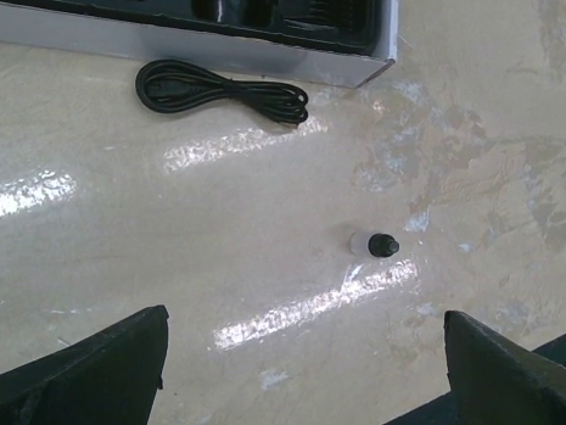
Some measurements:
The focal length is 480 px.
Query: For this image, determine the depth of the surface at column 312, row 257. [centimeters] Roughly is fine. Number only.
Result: 34
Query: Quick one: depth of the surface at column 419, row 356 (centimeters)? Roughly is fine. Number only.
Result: 36
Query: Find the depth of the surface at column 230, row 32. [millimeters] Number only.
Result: 275
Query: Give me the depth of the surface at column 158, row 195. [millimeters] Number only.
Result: 319
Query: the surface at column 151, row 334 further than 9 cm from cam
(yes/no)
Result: Yes.
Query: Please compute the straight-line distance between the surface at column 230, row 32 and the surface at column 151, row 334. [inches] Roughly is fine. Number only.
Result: 8
